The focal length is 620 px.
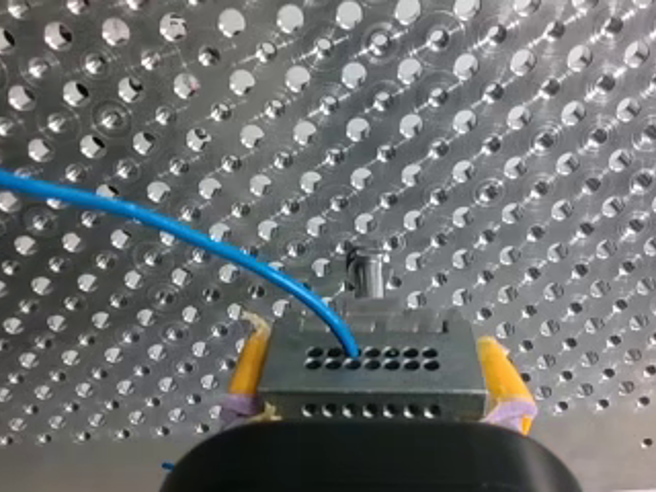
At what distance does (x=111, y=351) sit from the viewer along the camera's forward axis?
29.1 cm

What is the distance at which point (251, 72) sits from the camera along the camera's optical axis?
223mm

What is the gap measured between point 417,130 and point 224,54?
0.242ft

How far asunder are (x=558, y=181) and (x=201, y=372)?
180 millimetres

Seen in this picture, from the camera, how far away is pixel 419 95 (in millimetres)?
224

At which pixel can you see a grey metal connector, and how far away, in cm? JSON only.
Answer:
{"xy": [370, 380], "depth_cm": 12.1}

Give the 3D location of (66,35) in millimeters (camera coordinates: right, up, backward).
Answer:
(-89, 72, -220)

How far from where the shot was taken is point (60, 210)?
0.830 ft

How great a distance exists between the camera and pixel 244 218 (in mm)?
252

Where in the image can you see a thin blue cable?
(134, 210)

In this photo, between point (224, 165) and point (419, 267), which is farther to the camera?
point (419, 267)

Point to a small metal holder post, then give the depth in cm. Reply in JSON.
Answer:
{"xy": [367, 271], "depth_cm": 24.9}

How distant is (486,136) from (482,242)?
1.83 inches

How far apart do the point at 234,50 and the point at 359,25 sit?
0.145 ft

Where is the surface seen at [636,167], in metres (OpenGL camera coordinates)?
(0.119, 0.031, -0.234)

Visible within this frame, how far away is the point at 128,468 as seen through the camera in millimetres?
328

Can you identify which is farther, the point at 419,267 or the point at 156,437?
the point at 156,437

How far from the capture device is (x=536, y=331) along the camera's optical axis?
0.274m

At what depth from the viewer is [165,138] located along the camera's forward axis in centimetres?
23.6

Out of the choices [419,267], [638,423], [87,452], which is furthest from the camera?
[87,452]
